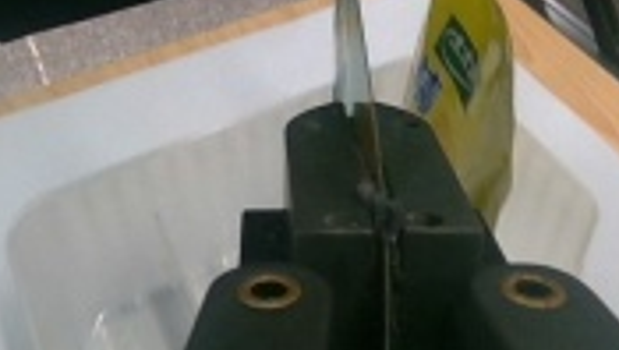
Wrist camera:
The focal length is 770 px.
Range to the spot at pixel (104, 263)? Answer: 38.5 centimetres
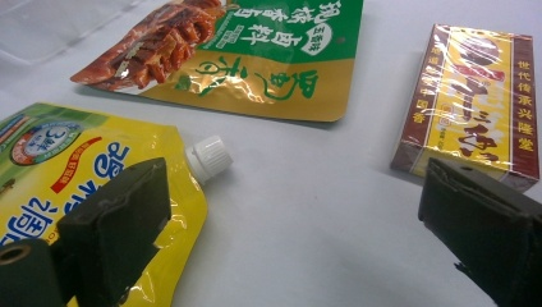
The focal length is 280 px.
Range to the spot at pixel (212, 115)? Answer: 20.2 centimetres
